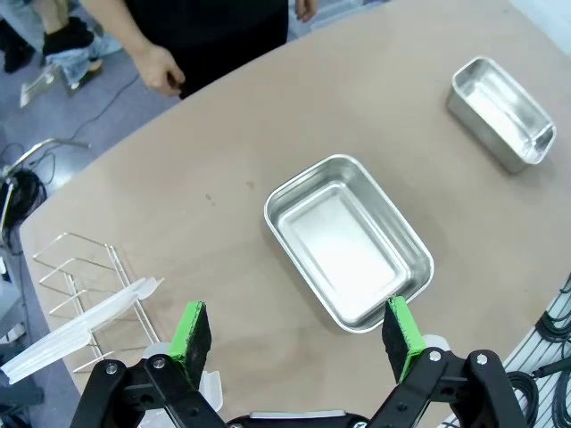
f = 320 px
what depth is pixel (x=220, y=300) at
Along the camera's viewing axis, pixel (x=220, y=300) is 38.0 cm out.

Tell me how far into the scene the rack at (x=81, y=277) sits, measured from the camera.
The image puts the rack at (x=81, y=277) at a depth of 39.5 cm.

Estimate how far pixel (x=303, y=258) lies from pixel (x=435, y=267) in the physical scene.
The distance from pixel (x=435, y=267) to pixel (x=303, y=258) is 17.1 cm.

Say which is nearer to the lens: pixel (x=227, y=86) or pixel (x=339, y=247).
Comparing pixel (x=227, y=86) with pixel (x=339, y=247), the nearer to the camera is pixel (x=339, y=247).

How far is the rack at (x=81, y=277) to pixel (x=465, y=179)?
The real-world distance between the rack at (x=81, y=277) and pixel (x=465, y=179) is approximately 56.9 cm.

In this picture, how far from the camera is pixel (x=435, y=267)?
In this image, the depth of pixel (x=435, y=267) is roughly 37.9 cm.

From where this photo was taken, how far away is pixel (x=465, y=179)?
From where the picture was taken, pixel (x=465, y=179) is about 41.2 cm away.

